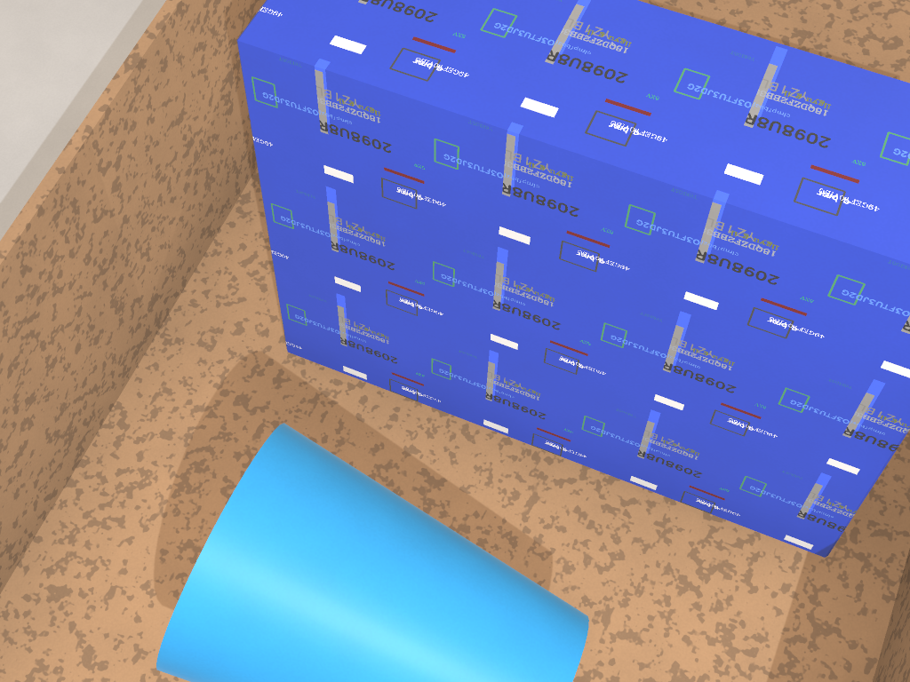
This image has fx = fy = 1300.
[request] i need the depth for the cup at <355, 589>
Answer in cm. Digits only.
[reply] 36.1
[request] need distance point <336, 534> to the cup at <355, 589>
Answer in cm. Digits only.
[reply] 1.6
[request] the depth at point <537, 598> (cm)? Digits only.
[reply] 38.3
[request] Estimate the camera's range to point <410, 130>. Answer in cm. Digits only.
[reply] 36.1
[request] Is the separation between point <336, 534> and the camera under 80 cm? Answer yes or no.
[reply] yes
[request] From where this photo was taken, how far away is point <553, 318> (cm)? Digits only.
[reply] 40.5
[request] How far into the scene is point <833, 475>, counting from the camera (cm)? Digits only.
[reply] 41.1
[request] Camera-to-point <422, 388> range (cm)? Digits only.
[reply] 47.5
